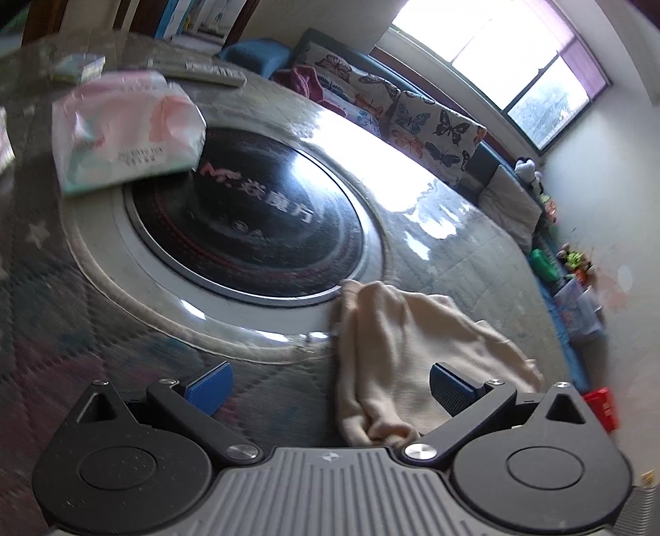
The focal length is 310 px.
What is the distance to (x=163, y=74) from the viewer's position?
0.970ft

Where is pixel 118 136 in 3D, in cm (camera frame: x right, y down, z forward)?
(-14.5, -10.4, 15.1)

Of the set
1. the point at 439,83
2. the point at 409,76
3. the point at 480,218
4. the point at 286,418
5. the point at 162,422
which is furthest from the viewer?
the point at 439,83

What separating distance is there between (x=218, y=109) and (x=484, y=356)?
0.408 m

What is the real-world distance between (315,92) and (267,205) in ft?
4.375

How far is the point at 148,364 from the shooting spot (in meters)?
0.136

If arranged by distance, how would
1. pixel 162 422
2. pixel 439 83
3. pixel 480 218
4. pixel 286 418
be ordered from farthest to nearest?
1. pixel 439 83
2. pixel 480 218
3. pixel 286 418
4. pixel 162 422

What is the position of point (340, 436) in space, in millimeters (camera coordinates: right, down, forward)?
(5, 88, 169)

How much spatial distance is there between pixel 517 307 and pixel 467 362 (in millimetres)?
279

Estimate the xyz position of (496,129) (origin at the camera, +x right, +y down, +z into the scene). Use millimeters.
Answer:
(1543, -1499, 2274)

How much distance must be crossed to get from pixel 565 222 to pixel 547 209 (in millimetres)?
216

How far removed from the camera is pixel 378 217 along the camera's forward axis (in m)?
0.345

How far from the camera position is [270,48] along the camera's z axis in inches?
43.14

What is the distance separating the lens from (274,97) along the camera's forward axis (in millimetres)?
417

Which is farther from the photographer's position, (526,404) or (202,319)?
(202,319)

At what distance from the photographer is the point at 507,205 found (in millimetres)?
1926

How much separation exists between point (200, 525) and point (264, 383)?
0.429 feet

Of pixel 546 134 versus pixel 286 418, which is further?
pixel 546 134

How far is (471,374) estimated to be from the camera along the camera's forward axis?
0.759 feet

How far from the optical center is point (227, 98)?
339mm

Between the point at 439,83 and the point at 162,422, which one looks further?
the point at 439,83

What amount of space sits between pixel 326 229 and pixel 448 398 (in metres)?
0.203

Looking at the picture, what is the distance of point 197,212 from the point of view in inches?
8.40
